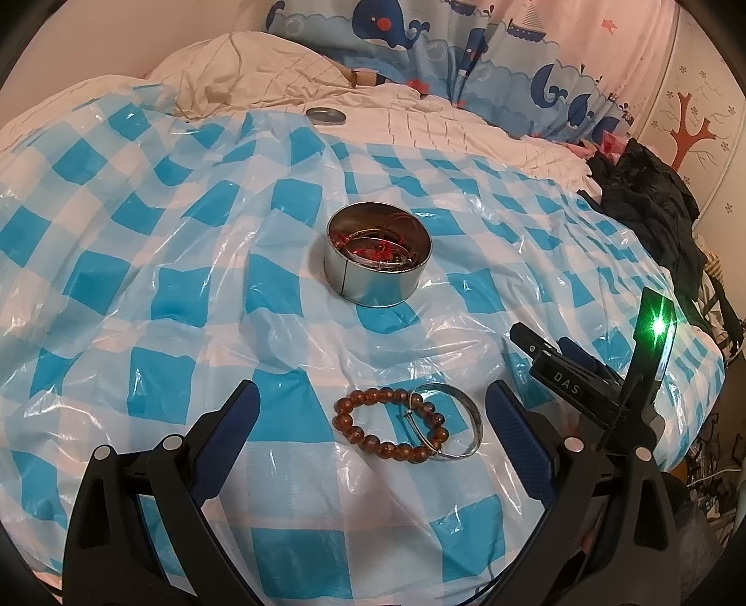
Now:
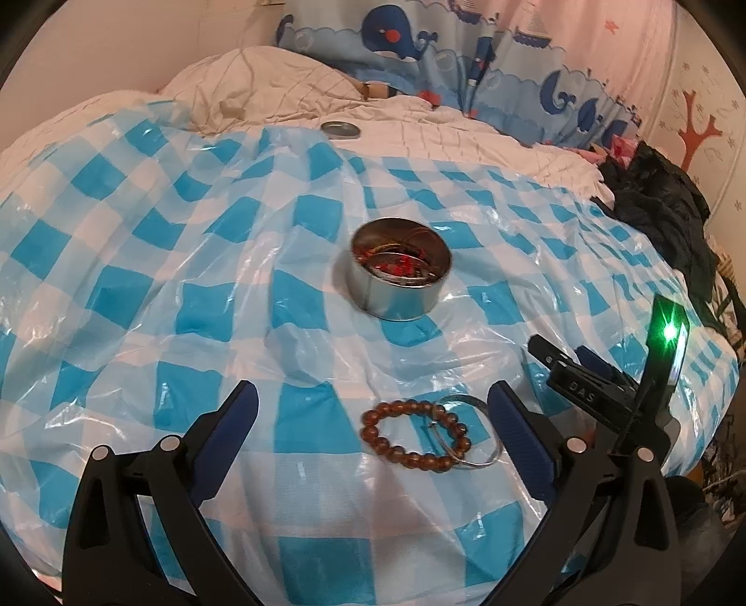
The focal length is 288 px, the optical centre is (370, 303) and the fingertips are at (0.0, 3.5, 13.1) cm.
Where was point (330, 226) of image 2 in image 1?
[309, 210]
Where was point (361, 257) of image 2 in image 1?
[338, 241]
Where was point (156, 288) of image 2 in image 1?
[133, 273]
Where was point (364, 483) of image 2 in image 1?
[337, 473]
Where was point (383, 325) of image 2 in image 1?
[360, 311]
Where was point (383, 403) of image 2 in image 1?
[357, 391]
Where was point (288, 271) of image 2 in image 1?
[264, 255]
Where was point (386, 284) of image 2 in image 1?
[363, 269]
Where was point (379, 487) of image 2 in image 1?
[352, 478]
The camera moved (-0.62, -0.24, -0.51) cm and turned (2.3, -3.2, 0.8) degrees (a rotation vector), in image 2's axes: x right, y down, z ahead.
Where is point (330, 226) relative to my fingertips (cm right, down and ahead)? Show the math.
Same point in image 1: (309, 210)
Lens distortion: small
Corrected for the turn = (309, 210) rotated by (-2.3, 3.2, -0.8) degrees = (325, 224)
Disparity in x = 325 - 330 = -5 px, too small to triangulate
Depth by eye ≈ 28.9 cm
Right of the camera ≈ -4.1 cm
Down from the camera ≈ -8.0 cm
Offset = (right, down, depth) - fingertips = (-4.1, -8.0, 28.9) - (0.0, 3.5, 13.1) = (-4.1, -11.5, 15.8) cm
Would the fingertips close on that exact spot? no
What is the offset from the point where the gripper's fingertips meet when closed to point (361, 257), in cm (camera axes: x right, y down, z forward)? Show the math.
Same point in image 1: (338, 241)
Lens distortion: small
Corrected for the turn = (338, 241) rotated by (-2.3, 3.2, -0.8) degrees = (354, 254)
Disparity in x = 354 - 361 = -7 px, too small to triangulate
Depth by eye ≈ 27.0 cm
Right of the camera = (x - centre x) × depth / focal length = (361 - 370) × 27.0 / 288 = -0.8 cm
Down from the camera = (y - centre y) × depth / focal length = (257 - 303) × 27.0 / 288 = -4.3 cm
Offset = (right, down, depth) - fingertips = (-0.8, -4.3, 27.0) - (0.0, 3.5, 13.1) = (-0.8, -7.8, 13.9) cm
Would the fingertips close on that exact spot? no
